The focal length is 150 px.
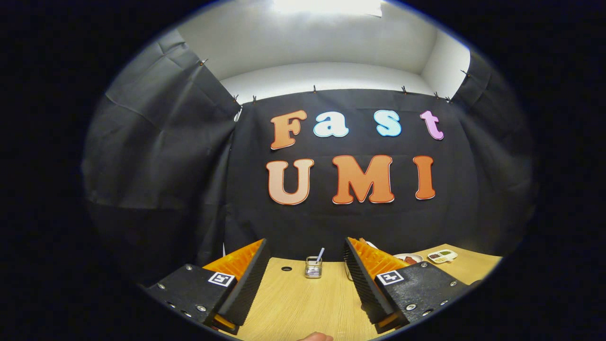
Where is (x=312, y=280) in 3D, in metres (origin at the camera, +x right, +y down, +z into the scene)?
(0.019, 0.503, 0.515)

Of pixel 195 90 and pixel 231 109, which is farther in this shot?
pixel 231 109

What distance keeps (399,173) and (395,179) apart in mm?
53

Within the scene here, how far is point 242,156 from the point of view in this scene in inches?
39.67

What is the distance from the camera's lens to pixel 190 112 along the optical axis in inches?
25.49

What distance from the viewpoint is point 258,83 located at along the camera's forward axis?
184.7cm

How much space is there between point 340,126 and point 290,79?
4.851 ft

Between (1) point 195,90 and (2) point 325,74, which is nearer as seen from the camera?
(1) point 195,90

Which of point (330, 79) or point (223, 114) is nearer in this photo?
point (223, 114)

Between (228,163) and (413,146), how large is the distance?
1.261m

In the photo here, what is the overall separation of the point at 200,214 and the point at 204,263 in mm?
339

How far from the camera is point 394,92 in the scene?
104.4 centimetres

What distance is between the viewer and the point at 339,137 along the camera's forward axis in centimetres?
92.9

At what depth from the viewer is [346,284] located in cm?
45.6

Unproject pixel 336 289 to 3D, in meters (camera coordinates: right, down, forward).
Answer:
(0.108, 0.486, 0.428)

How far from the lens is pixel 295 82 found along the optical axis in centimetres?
170.7

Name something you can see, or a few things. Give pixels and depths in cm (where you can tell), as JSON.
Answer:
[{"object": "small clear cup", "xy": [313, 267]}, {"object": "table", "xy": [303, 303]}, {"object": "plate", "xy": [418, 257], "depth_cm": 53.7}, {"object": "small dark disc", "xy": [286, 268], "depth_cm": 64.6}, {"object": "pale tray", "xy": [442, 256]}]

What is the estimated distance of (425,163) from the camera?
0.774 meters
